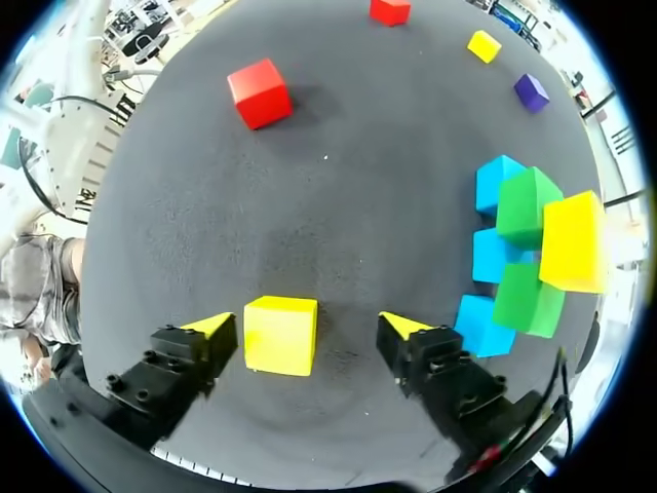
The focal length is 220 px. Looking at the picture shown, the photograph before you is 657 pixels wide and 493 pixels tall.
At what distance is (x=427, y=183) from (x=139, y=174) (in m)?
0.214

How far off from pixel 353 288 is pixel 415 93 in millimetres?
139

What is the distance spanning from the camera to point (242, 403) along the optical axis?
0.357 ft

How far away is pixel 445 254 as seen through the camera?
0.352ft

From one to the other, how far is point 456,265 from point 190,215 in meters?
0.165

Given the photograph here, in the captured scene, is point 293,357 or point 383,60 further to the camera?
point 383,60

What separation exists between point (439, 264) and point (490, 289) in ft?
0.148

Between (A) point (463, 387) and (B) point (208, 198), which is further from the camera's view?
(B) point (208, 198)

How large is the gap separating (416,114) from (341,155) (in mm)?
63

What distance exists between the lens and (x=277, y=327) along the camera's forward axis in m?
0.082

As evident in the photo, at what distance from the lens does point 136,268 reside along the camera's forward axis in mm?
123

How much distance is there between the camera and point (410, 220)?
11.1 centimetres

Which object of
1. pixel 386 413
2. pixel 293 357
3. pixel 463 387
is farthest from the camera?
pixel 386 413

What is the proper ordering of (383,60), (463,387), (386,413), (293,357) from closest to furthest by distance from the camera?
1. (463,387)
2. (293,357)
3. (386,413)
4. (383,60)

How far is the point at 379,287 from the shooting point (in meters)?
0.109

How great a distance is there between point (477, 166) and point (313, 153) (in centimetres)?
11.0

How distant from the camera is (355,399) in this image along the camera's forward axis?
104mm

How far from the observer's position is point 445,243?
0.353ft

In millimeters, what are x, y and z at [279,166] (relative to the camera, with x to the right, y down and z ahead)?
(-21, -42, 119)

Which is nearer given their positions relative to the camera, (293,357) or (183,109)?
(293,357)

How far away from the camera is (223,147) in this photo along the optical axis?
0.124m

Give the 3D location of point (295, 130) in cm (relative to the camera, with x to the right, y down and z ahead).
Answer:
(-1.3, -6.7, 12.1)

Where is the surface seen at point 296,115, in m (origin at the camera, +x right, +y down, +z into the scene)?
(-0.012, -0.079, 0.122)
